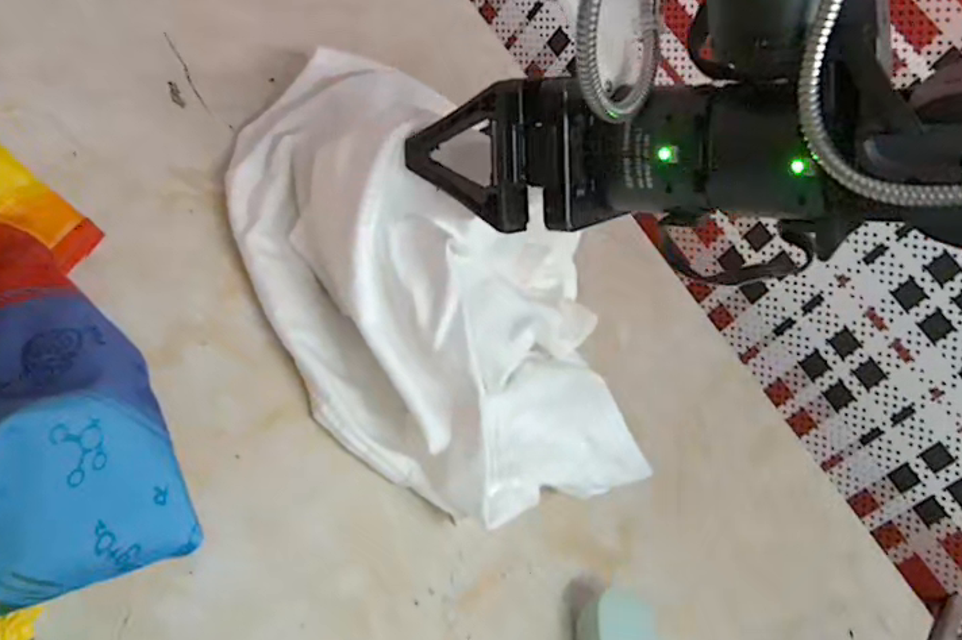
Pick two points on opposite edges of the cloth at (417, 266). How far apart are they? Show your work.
Actual size ≈ 31.4 cm
Edges: (335, 51), (513, 517)
Size in pixels = √((513 - 335)² + (517 - 51)²) = 499 px
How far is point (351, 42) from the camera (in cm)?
70.6
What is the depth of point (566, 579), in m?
0.507
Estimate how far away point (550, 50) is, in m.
0.893
